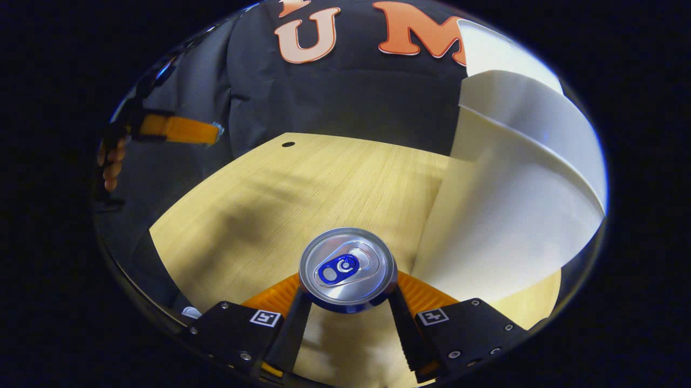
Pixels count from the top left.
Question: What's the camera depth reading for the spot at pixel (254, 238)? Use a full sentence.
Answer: The spot at pixel (254, 238) appears at a camera distance of 25.5 cm.

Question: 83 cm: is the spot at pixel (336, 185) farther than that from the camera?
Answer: No.

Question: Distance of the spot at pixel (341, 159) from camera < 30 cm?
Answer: No.

